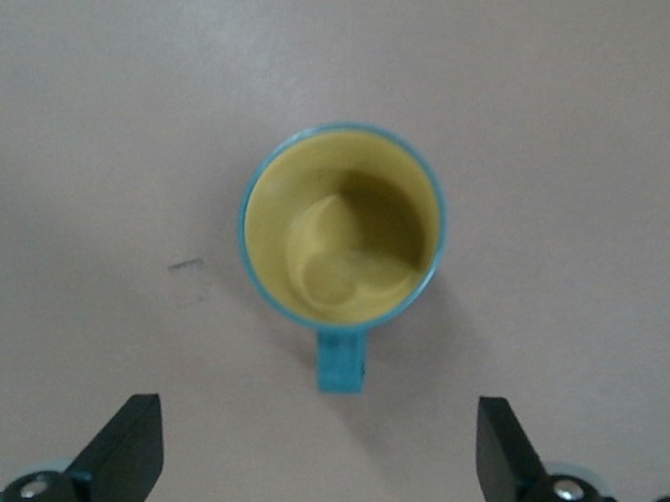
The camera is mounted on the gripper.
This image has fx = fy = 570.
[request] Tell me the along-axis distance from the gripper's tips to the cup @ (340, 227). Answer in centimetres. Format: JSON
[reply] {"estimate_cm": 14.8}
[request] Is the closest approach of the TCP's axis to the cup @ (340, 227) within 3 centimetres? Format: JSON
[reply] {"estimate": false}
